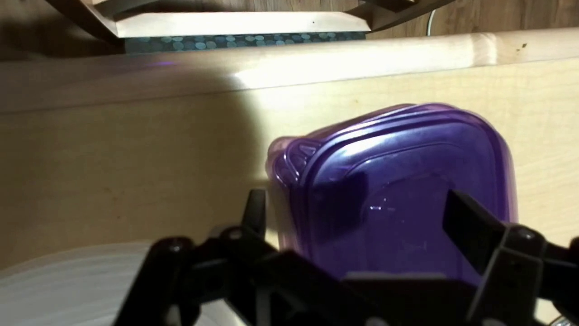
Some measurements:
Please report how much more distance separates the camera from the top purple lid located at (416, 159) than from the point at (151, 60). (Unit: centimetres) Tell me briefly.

By about 3.2 centimeters.

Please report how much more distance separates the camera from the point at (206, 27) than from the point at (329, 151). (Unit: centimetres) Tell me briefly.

By about 28.9 centimeters.

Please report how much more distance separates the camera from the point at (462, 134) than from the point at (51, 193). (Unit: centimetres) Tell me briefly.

By about 3.5 centimeters.

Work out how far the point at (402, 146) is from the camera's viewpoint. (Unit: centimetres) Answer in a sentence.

That's 22.4 centimeters.

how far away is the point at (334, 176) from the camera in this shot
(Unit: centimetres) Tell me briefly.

Looks like 21.8 centimeters.

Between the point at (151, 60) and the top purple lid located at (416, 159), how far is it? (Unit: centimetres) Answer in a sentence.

It's about 18.3 centimeters.

